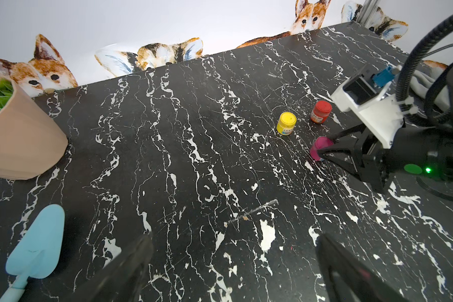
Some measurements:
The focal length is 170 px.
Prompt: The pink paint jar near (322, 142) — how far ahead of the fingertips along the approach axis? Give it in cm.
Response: 21.4 centimeters

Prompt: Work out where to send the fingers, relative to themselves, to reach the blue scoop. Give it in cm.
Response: left by 27.8 centimeters, down by 14.6 centimeters, forward by 8.6 centimeters

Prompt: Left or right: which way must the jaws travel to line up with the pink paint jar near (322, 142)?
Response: right

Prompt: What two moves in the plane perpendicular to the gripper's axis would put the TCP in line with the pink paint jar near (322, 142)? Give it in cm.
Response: right by 15.6 centimeters, down by 4.4 centimeters

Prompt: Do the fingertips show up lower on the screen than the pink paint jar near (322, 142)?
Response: yes

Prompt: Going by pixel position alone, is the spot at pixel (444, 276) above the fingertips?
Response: no

